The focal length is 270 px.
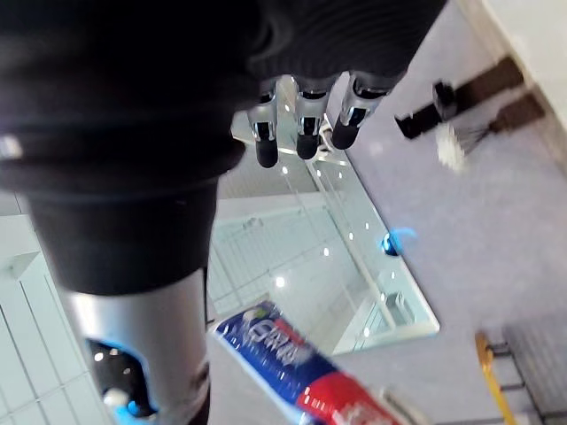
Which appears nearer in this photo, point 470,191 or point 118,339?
point 118,339

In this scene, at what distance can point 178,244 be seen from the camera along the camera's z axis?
2.57 inches

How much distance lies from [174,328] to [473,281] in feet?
2.338

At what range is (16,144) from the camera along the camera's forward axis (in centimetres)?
4.8

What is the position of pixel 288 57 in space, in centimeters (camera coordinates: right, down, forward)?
(0.3, -3.8, 6.1)

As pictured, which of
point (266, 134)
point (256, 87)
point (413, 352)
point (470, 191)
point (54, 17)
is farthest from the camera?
point (413, 352)

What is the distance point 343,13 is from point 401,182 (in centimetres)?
68.3

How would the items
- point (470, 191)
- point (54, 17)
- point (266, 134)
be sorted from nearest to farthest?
point (54, 17), point (266, 134), point (470, 191)

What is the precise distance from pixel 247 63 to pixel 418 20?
0.041m

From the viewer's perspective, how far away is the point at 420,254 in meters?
0.667

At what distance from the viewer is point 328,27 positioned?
5.8 centimetres

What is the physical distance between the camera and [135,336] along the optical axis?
69mm

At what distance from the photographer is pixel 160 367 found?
2.92 inches

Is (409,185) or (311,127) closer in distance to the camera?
(311,127)

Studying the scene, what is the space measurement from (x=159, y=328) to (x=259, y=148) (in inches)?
5.11

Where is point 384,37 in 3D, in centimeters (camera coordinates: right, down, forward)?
(2.6, -4.4, 6.3)

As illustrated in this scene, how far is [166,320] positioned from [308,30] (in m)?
0.076

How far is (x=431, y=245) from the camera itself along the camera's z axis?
0.648 meters

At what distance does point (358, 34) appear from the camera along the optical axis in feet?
0.200

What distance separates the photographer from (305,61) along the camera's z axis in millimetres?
63

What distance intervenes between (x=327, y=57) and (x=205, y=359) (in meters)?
0.098

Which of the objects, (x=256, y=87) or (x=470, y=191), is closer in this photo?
(x=256, y=87)

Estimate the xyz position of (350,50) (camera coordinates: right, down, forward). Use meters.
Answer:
(0.018, -0.041, 0.064)
